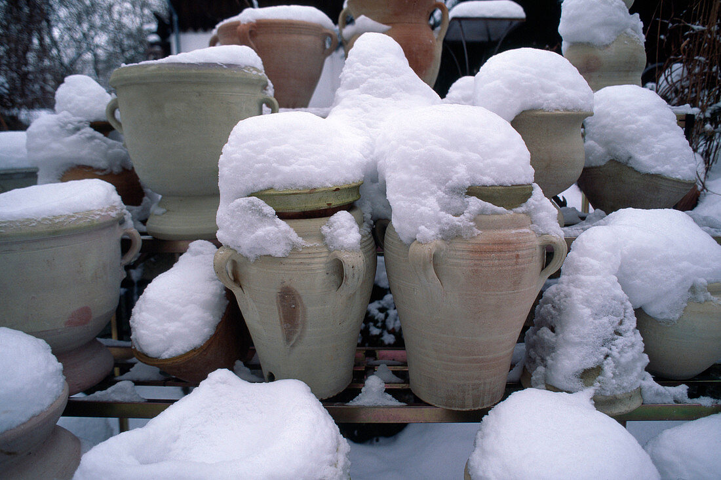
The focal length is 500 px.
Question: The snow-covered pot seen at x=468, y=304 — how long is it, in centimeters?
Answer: 43.2

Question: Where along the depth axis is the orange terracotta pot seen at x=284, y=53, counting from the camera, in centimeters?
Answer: 149.1

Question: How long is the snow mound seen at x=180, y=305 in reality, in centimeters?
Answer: 25.9

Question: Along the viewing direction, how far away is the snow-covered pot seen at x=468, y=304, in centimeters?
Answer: 87.9

